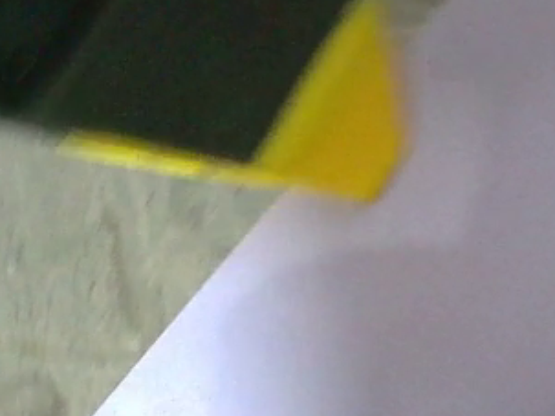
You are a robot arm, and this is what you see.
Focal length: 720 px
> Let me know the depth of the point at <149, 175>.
It's roughly 9.4 in from the lens.
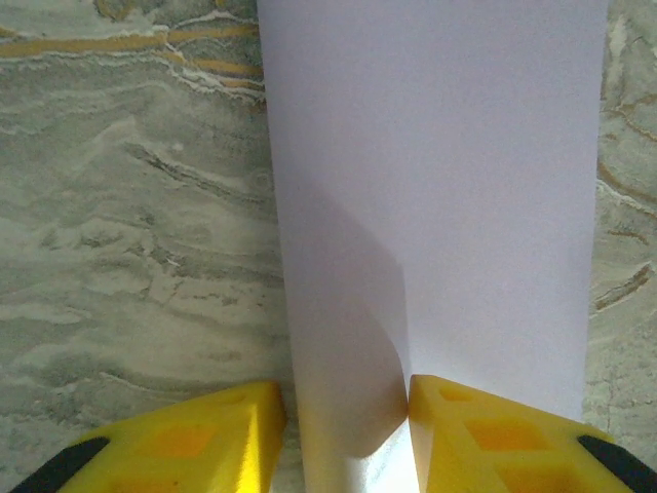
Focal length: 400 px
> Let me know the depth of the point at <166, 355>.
It's roughly 3.2 in from the lens.
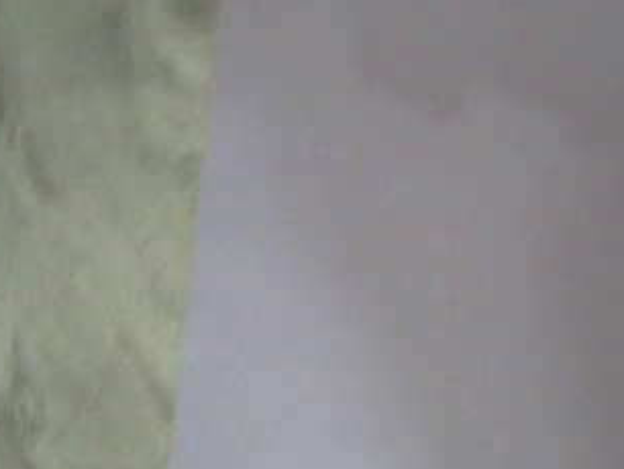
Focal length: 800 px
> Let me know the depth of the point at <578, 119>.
It's roughly 6.5 in from the lens.
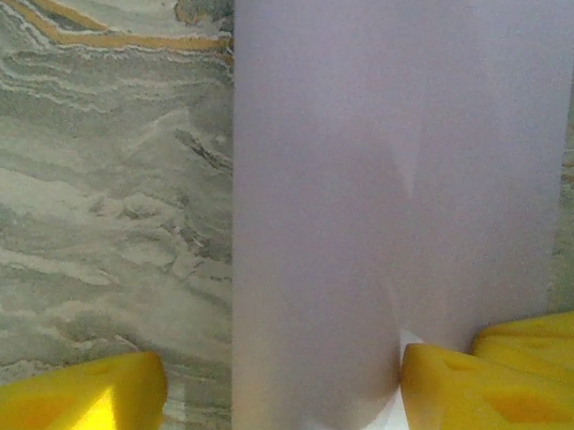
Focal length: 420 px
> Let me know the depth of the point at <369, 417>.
It's roughly 3.8 in from the lens.
